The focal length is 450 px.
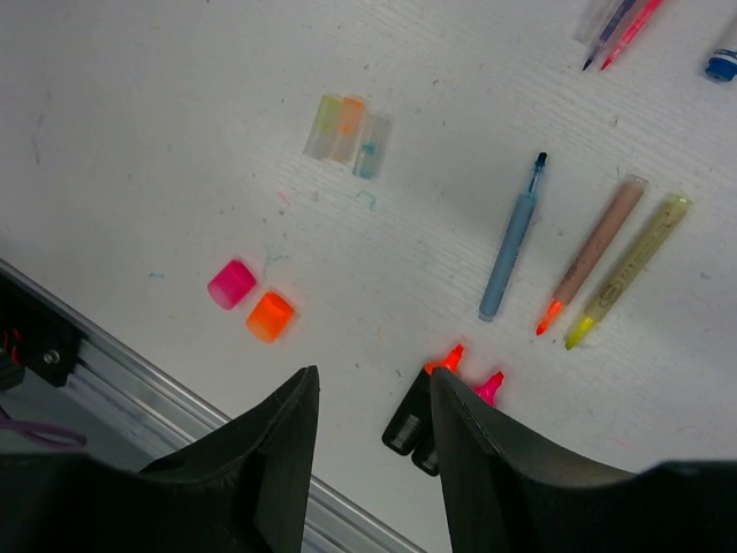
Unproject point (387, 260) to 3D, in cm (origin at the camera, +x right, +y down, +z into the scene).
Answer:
(0.7, -1.5, 30.4)

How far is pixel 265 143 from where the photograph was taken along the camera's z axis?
1.011 feet

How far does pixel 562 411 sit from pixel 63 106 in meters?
0.43

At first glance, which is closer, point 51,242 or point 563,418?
point 563,418

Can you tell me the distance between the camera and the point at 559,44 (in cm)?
24.0

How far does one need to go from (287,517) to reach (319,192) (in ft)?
0.78

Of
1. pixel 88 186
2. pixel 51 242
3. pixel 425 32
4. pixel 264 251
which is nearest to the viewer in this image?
pixel 425 32

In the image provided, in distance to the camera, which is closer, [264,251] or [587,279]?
[587,279]

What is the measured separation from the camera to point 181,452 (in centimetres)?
7.9

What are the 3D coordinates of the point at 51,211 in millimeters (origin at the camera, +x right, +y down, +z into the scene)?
(-283, -63, 387)

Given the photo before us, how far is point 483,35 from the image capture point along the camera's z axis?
25.0 cm

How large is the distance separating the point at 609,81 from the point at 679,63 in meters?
0.03

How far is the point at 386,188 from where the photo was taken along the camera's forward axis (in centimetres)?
29.1

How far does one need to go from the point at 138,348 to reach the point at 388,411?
0.23 meters

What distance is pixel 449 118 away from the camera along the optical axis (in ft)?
0.88

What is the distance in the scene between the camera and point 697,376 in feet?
0.87

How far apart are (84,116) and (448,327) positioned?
0.32 m

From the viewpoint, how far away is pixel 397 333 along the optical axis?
1.039 ft

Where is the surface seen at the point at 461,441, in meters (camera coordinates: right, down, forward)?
(0.018, 0.033, 0.096)

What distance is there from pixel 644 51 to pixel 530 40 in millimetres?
57

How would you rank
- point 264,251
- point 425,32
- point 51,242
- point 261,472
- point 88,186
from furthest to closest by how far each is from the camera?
point 51,242
point 88,186
point 264,251
point 425,32
point 261,472

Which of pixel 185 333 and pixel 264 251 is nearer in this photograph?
pixel 264 251

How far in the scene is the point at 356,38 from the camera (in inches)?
10.69
